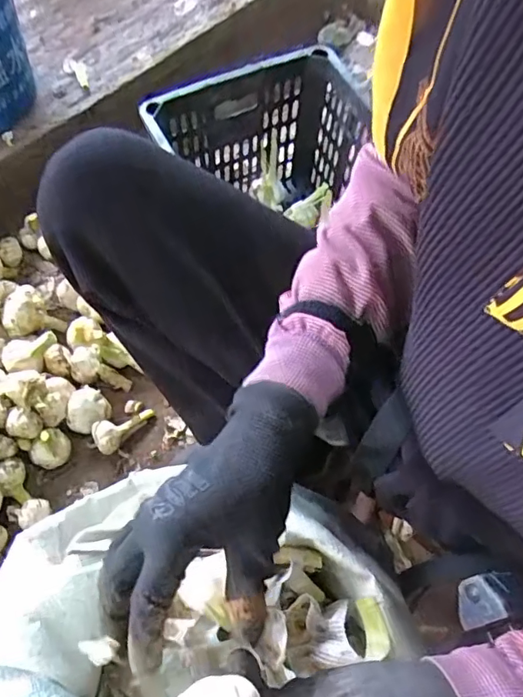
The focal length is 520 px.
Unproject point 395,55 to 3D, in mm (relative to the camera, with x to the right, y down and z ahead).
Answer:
(62, -136, 295)

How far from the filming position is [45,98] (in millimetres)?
971

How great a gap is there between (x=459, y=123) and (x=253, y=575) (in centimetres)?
25.0

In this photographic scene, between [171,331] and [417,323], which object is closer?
[417,323]

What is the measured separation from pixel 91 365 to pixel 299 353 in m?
0.527

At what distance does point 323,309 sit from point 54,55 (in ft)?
3.061

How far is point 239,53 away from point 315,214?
511 mm

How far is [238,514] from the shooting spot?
281 mm

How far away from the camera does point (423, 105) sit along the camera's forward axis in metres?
0.292

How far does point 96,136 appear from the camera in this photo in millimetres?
433

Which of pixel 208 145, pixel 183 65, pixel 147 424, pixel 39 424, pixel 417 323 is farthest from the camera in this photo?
pixel 183 65

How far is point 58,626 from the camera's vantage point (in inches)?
12.37

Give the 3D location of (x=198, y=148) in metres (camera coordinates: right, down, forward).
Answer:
(-0.106, -0.302, 0.897)

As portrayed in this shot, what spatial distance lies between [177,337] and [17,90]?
687 millimetres

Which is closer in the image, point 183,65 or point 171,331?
point 171,331

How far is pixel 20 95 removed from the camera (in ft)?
3.039

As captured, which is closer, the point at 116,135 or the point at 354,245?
the point at 354,245

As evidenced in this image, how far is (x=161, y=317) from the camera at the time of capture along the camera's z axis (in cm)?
46.5

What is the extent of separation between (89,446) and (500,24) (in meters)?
0.661

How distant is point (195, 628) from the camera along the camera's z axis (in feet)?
1.185

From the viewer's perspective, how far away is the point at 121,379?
0.784m

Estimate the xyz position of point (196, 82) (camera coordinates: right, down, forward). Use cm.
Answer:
(-9.9, -36.1, 82.1)

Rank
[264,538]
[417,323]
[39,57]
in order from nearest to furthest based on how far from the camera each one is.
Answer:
[264,538]
[417,323]
[39,57]
